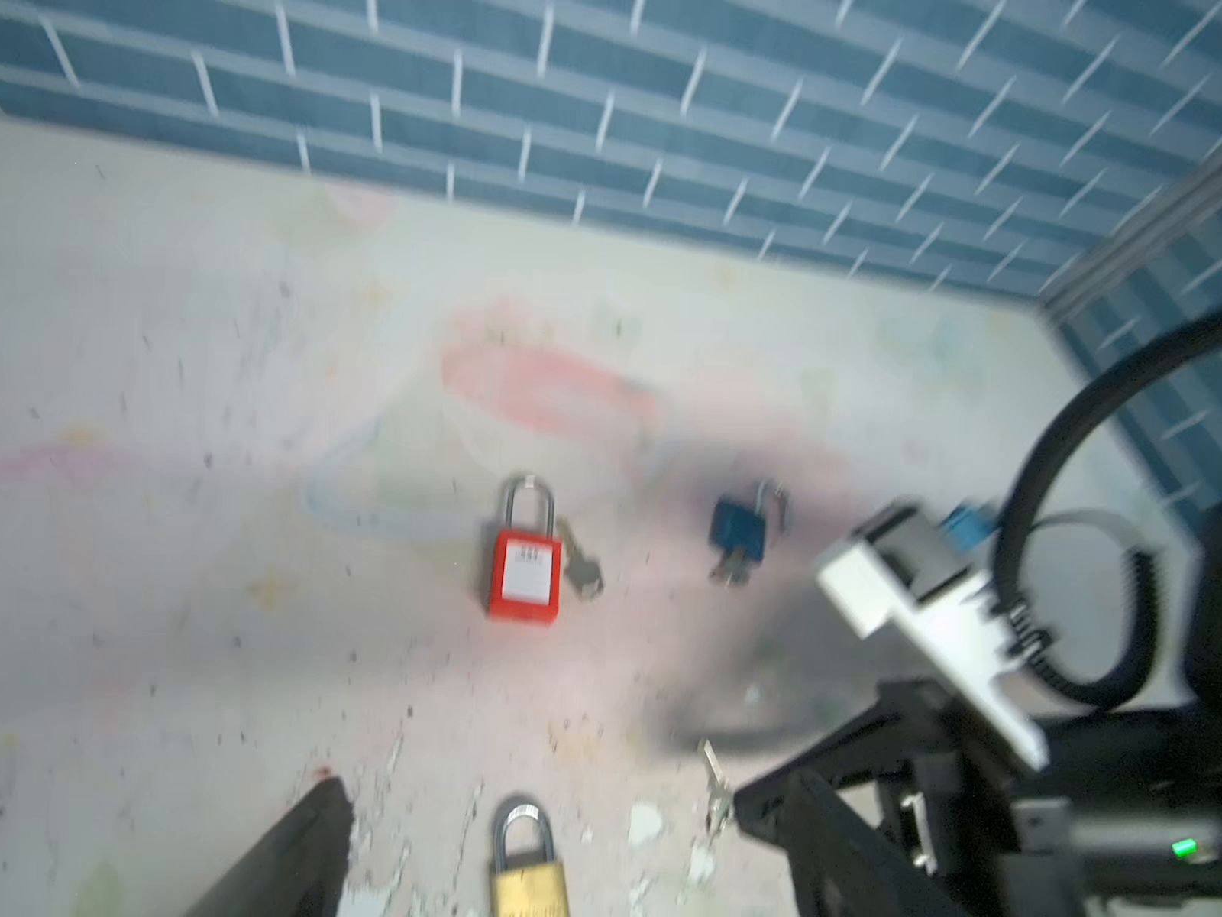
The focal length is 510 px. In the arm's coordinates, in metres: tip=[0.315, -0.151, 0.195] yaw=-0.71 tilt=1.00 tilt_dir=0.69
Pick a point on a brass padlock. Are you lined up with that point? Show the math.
Brass padlock: at (518, 883)
Where the gripper would land if lowered vertically: (452, 808)
Gap right in the image ≈ 0.032 m
Gap up in the image ≈ -0.028 m
Image right, in the arm's axes = (cos(yaw), sin(yaw)) = (cos(-0.71), sin(-0.71)) = (0.758, -0.652)
Image up, in the arm's axes = (-sin(yaw), cos(yaw)) = (0.652, 0.758)
Move = gap right · image right + gap up · image up = 0.032 · (0.758, -0.652) + (-0.028) · (0.652, 0.758) = (0.006, -0.042) m
New position = tip + move = (0.315, -0.151) + (0.006, -0.042) = (0.321, -0.193) m
Length of the move = √(0.006² + (-0.042)²) = 0.042 m
Lined up (within 0.02 m)? 0.042 ≥ 0.02, so no
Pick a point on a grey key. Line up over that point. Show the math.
Grey key: at (584, 575)
Where the gripper would land if lowered vertically: (452, 808)
Gap right in the image ≈ 0.070 m
Gap up in the image ≈ 0.120 m
Image right, in the arm's axes = (cos(yaw), sin(yaw)) = (cos(-0.71), sin(-0.71)) = (0.758, -0.652)
Image up, in the arm's axes = (-sin(yaw), cos(yaw)) = (0.652, 0.758)
Move = gap right · image right + gap up · image up = 0.070 · (0.758, -0.652) + 0.120 · (0.652, 0.758) = (0.131, 0.045) m
New position = tip + move = (0.315, -0.151) + (0.131, 0.045) = (0.446, -0.106) m
Length of the move = √(0.131² + 0.045²) = 0.139 m
Already lined up (within 0.02 m)? 0.139 ≥ 0.02, so no
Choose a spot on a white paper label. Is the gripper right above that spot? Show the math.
White paper label: at (528, 558)
Where the gripper would land if lowered vertically: (452, 808)
Gap right in the image ≈ 0.029 m
Gap up in the image ≈ 0.118 m
Image right, in the arm's axes = (cos(yaw), sin(yaw)) = (cos(-0.71), sin(-0.71)) = (0.758, -0.652)
Image up, in the arm's axes = (-sin(yaw), cos(yaw)) = (0.652, 0.758)
Move = gap right · image right + gap up · image up = 0.029 · (0.758, -0.652) + 0.118 · (0.652, 0.758) = (0.099, 0.071) m
New position = tip + move = (0.315, -0.151) + (0.099, 0.071) = (0.414, -0.080) m
Length of the move = √(0.099² + 0.071²) = 0.122 m
Lined up (within 0.02 m)? 0.122 ≥ 0.02, so no
